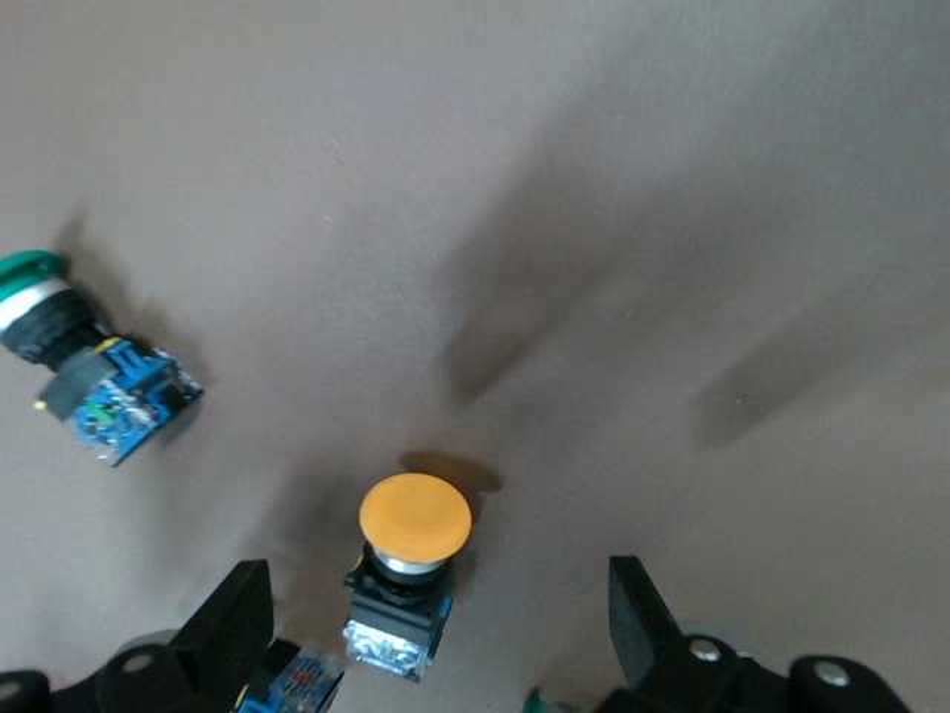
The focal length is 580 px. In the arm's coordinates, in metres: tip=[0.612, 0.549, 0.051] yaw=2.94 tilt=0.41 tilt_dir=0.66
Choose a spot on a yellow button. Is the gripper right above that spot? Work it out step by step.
Yellow button: at (413, 516)
Spot straight below the gripper: (486, 466)
Error right in the image ≈ -0.021 m
Error up in the image ≈ -0.009 m
Image right, in the arm's axes = (cos(yaw), sin(yaw)) = (cos(2.94), sin(2.94)) = (-0.980, 0.200)
Image up, in the arm's axes = (-sin(yaw), cos(yaw)) = (-0.200, -0.980)
Move = error right * image right + error up * image up = -0.021 * (-0.980, 0.200) + (-0.009) * (-0.200, -0.980) = (0.022, 0.005) m
New position = tip + move = (0.612, 0.549) + (0.022, 0.005) = (0.634, 0.554) m
Length of the move = sqrt(0.022^2 + 0.005^2) = 0.023 m
Lined up (within 0.02 m)? 0.023 >= 0.02, so no
